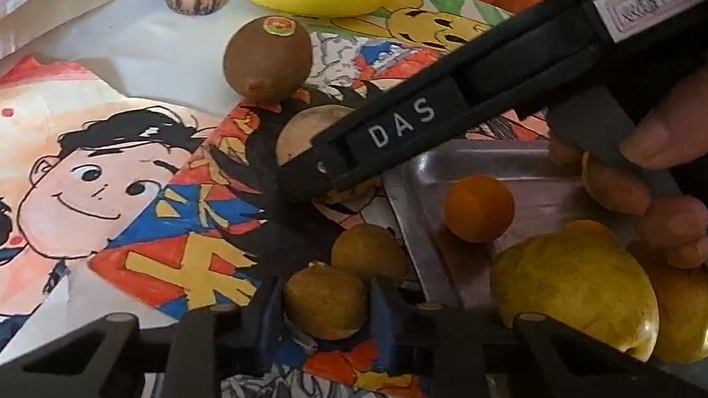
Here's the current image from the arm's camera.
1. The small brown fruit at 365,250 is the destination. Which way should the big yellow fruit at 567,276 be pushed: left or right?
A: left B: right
A
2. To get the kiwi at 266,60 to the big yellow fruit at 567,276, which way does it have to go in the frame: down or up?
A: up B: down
B
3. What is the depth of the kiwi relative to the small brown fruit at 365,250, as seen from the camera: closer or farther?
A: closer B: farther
B
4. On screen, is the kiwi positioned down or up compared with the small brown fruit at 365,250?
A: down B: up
B
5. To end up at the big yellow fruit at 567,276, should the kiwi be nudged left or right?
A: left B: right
B
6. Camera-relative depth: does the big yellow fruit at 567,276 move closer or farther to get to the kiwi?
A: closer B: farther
B
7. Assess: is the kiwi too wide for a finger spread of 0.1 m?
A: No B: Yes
A
